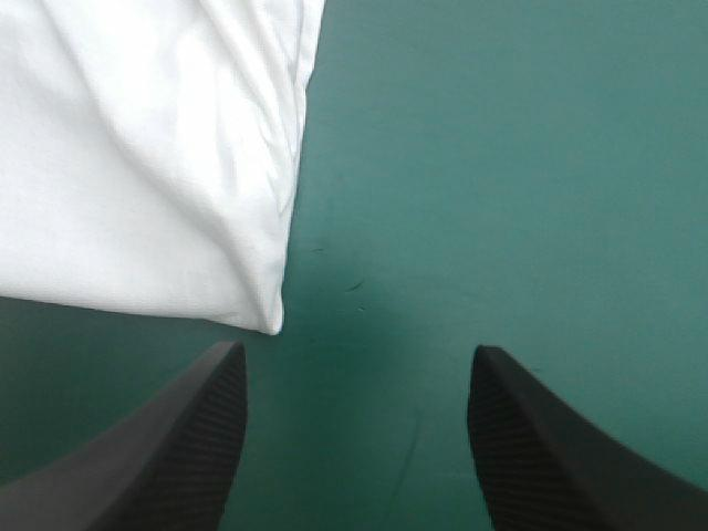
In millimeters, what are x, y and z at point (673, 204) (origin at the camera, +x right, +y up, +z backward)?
(147, 16, -253)

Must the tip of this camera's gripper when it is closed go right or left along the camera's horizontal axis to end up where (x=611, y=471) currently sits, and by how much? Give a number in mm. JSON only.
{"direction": "right", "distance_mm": 33}

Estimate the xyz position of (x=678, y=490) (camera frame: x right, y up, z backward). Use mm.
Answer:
(41, -32, -69)

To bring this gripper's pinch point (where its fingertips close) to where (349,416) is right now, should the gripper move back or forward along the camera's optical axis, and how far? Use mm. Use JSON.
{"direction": "forward", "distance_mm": 113}

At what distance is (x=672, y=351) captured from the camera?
0.808 ft

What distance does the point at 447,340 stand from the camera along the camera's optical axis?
24.1 cm

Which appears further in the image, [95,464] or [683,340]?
[683,340]

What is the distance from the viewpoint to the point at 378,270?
24.2cm

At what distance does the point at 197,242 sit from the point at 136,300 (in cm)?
3.4

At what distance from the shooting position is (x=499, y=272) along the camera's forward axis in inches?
9.64

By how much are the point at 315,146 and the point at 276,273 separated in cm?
6.1

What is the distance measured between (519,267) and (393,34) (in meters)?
0.120

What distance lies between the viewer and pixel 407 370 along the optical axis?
0.783 feet

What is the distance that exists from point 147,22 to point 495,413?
0.680 ft

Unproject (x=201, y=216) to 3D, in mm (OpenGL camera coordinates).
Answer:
(-64, 10, -233)

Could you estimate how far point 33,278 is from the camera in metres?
0.223

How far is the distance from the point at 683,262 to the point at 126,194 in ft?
0.812

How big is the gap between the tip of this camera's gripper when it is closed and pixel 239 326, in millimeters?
121

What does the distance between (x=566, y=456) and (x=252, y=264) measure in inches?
6.53

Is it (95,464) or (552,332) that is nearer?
(95,464)

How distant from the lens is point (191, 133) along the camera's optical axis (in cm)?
22.5

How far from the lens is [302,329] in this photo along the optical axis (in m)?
0.238

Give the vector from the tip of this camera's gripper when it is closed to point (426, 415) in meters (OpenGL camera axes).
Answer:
(0.030, -0.044, -0.115)

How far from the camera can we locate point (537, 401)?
9.4cm
